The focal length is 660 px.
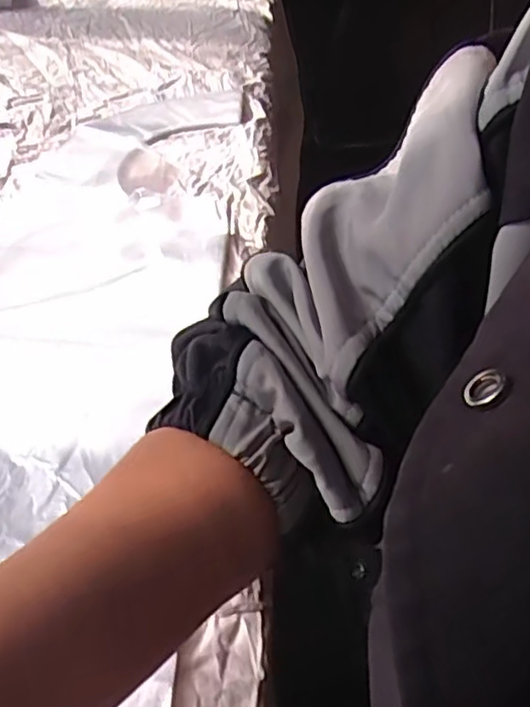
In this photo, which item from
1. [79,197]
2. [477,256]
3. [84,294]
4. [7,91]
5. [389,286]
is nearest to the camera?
[477,256]

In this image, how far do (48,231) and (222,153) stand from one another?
196 millimetres

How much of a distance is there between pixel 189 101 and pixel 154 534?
24.05 inches

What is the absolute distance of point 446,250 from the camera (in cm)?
22.8

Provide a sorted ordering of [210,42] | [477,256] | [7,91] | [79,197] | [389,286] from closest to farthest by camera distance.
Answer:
[477,256], [389,286], [79,197], [7,91], [210,42]

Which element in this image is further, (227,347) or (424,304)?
(227,347)

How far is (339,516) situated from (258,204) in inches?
15.35

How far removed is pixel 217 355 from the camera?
0.272m

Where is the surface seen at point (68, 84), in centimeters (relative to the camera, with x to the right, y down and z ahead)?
(-22.1, -30.2, 73.8)

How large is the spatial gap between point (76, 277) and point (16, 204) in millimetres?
128

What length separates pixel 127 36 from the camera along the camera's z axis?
2.744 ft

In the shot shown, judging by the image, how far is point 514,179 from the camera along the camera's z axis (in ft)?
0.679

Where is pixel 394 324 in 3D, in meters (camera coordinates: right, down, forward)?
(0.050, -0.011, 0.257)

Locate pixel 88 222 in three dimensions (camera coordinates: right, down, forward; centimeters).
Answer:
(-14.8, -11.0, 55.2)

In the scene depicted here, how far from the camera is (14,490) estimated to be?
1.250 ft

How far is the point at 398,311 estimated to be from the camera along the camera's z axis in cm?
25.4

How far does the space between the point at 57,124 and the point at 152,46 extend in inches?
8.25

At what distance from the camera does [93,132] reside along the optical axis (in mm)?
661

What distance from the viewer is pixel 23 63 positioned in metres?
0.784

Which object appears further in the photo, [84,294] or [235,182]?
[235,182]

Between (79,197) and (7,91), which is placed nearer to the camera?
(79,197)

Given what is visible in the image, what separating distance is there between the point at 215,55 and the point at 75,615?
744mm

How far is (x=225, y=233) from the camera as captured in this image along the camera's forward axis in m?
0.544
